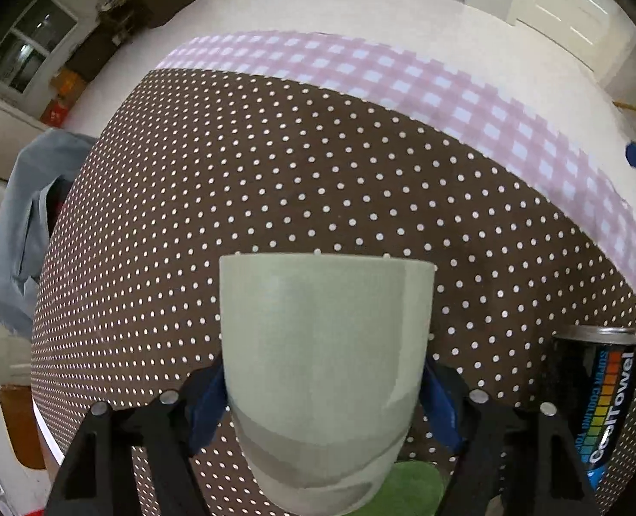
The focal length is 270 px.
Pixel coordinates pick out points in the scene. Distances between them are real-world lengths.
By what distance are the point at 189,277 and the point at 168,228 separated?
0.146ft

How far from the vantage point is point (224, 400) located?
8.6cm

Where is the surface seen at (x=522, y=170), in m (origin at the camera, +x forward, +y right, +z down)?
(0.130, 0.135, -0.061)

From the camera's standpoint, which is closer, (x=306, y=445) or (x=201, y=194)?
(x=306, y=445)

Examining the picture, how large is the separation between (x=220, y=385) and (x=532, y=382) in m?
0.169

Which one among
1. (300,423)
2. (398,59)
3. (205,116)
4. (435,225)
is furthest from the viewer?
(205,116)

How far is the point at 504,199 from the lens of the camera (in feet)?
0.426

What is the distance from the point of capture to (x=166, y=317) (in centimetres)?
16.0

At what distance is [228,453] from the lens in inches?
5.32

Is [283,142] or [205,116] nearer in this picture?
[283,142]

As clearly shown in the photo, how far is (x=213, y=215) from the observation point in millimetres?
166

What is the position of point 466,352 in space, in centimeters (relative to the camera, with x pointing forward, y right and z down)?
(12.1, 8.0, 5.0)

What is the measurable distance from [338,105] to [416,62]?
0.085 metres

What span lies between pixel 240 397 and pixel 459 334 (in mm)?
112

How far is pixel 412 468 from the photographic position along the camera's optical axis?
10.3 cm

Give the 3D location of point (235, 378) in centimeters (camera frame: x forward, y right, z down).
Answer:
(7.4, -2.6, 3.8)

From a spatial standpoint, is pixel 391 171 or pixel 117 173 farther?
pixel 117 173

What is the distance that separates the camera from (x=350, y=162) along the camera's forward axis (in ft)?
0.502

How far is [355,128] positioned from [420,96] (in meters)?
0.057

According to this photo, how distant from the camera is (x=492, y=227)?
0.424 ft

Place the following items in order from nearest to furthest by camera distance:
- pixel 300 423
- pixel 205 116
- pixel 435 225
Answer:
pixel 300 423 → pixel 435 225 → pixel 205 116

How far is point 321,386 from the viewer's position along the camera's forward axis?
0.203 feet

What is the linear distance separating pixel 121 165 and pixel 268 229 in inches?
7.81
